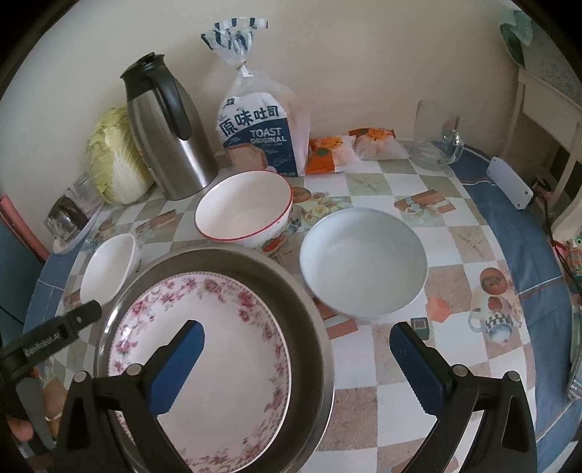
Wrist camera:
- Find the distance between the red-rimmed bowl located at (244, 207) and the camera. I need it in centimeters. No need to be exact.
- ~29 cm
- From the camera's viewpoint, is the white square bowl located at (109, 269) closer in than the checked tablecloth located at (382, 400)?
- No
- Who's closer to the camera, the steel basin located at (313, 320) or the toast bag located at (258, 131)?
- The steel basin
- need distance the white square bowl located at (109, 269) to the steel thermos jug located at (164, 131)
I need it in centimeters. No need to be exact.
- ~23 cm
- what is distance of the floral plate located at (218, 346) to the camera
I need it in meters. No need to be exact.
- ~0.18 m
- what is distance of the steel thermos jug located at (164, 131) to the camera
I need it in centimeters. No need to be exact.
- ~27 cm
